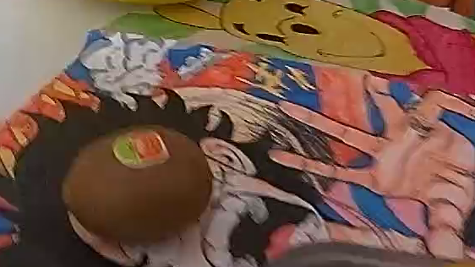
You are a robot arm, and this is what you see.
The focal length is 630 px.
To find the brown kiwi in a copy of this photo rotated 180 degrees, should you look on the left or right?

right

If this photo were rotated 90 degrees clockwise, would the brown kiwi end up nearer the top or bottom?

top

